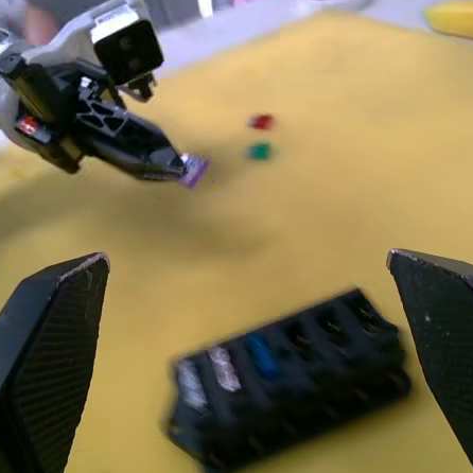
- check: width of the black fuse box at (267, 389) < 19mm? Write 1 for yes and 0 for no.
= 0
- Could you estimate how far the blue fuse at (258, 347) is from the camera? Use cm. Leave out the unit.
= 17.5
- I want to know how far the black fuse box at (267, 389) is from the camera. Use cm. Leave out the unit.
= 16.2
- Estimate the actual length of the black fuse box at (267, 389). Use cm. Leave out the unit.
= 10.2
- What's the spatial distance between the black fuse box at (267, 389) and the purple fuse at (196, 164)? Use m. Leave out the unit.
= 0.136
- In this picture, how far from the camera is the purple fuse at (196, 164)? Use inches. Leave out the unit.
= 9.8
